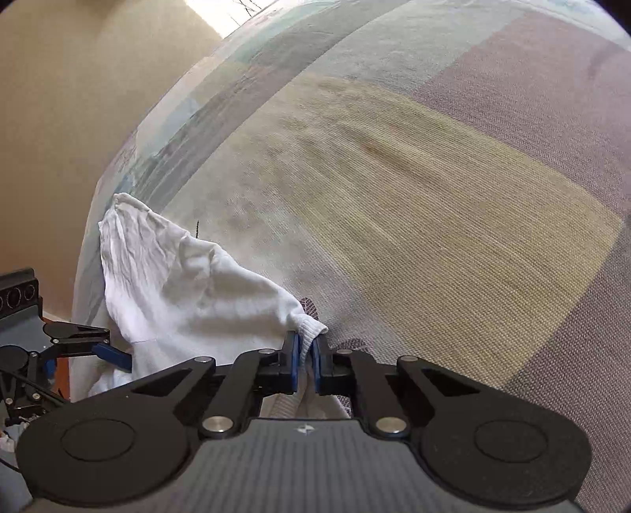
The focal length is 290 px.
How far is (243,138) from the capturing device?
0.289 m

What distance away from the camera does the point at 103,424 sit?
4.8cm

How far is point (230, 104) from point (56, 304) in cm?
217.7

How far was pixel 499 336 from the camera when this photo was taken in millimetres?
106

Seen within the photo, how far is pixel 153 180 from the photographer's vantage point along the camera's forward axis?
41.7cm

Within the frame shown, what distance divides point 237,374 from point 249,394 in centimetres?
1.1

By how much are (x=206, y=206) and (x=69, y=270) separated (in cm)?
197.6

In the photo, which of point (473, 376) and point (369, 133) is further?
point (369, 133)

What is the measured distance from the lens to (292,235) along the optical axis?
7.84 inches

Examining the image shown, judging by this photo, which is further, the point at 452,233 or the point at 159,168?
the point at 159,168

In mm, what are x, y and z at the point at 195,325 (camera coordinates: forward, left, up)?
(218, 87, -42)

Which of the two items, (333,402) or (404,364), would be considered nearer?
(404,364)

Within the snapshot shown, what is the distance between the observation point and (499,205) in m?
0.126

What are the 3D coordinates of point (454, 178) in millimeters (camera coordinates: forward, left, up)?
(146, -84, 53)

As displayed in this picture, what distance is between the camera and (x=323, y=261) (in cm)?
17.6

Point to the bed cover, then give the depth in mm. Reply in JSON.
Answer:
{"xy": [434, 197], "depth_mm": 149}

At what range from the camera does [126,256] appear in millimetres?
348

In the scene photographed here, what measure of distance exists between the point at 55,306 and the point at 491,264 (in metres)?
2.453
